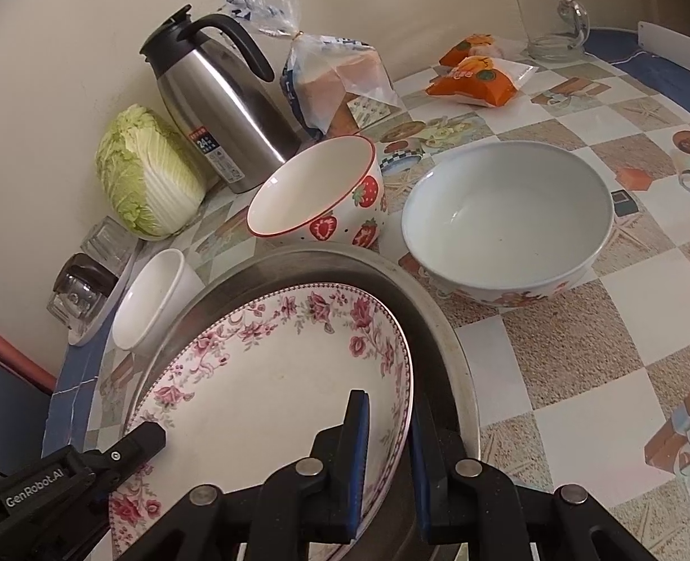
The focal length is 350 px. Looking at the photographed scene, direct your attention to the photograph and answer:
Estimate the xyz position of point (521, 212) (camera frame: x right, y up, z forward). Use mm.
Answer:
(107, 44, 190)

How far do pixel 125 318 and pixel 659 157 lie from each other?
52.2cm

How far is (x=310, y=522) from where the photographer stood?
0.06m

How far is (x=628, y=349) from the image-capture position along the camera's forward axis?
132 mm

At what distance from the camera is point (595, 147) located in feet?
0.71

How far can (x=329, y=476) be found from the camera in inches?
2.90

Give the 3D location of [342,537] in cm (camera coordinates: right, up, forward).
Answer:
(-0.2, -5.4, 5.9)

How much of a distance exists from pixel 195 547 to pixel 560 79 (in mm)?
473

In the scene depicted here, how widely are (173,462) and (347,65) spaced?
15.81 inches

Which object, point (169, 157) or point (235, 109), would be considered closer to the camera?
point (235, 109)

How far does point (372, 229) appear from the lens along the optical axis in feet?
0.83

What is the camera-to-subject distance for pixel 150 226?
461 millimetres

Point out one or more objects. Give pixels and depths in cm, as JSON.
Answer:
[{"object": "checked tablecloth", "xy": [659, 307], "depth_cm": 13.2}, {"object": "brushed steel jug", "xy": [219, 98], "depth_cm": 37.6}, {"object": "checkered table", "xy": [631, 307], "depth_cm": 14.2}, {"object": "steel basin", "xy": [433, 318], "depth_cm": 13.3}]

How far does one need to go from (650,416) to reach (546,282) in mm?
91

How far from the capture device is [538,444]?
0.433 feet

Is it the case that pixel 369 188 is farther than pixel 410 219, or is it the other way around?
pixel 369 188

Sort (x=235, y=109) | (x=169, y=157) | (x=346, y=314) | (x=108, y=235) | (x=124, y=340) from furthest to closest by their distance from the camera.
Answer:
(x=108, y=235), (x=169, y=157), (x=235, y=109), (x=124, y=340), (x=346, y=314)

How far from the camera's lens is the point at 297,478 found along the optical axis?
0.07 meters
